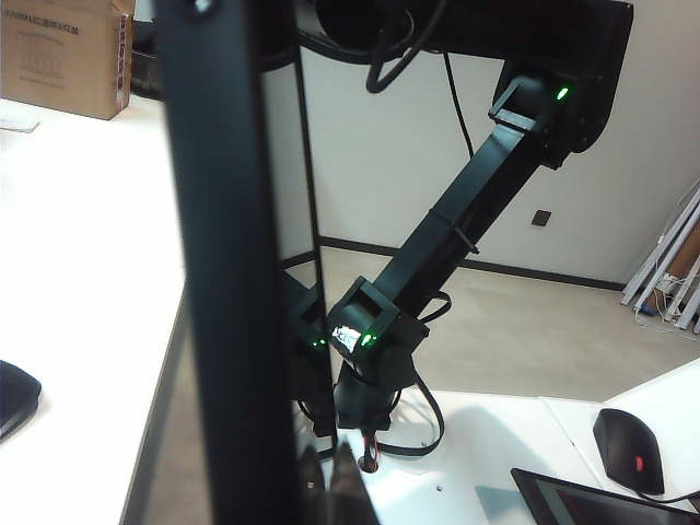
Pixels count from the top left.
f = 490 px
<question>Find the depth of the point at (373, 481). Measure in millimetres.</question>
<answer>Estimated at 444 millimetres.</answer>
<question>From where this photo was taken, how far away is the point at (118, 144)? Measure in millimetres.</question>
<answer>Close to 973 millimetres.</answer>
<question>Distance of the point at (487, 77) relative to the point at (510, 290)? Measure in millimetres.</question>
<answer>roughly 1046 millimetres</answer>
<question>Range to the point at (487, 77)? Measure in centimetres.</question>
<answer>Around 210.4 centimetres.</answer>
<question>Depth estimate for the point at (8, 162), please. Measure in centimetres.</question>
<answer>The camera is 78.6 centimetres from the point at (8, 162).</answer>
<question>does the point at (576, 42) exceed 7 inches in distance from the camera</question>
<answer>Yes.</answer>
